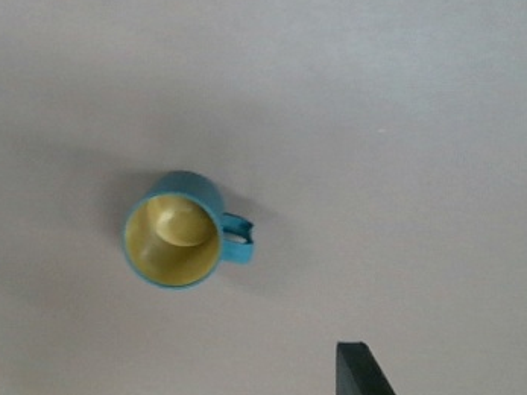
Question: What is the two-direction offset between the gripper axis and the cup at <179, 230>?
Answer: Left by 0.3 inches, down by 2.8 inches

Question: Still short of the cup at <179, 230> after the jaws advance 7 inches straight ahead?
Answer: Yes

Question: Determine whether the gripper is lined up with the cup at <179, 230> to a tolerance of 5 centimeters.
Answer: No

